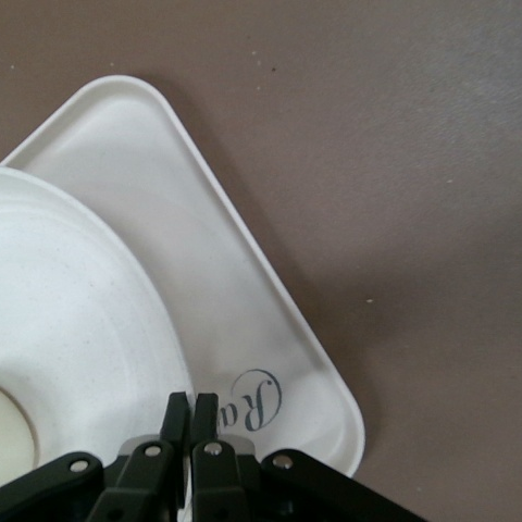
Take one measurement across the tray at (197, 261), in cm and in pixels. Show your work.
Physical size ≈ 21.8 cm
Edges: (63, 105), (357, 468)
Size in pixels = √((357 − 63)² + (468 − 105)²) = 467 px
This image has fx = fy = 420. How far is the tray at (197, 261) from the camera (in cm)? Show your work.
Distance from the camera = focal length × physical size / size in pixels = 420 × 21.8 / 467 = 19.6 cm
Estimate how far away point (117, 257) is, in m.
0.171
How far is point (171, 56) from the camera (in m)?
0.200
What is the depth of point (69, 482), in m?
0.102
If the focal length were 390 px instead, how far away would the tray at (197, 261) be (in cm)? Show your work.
Distance from the camera = focal length × physical size / size in pixels = 390 × 21.8 / 467 = 18.2 cm
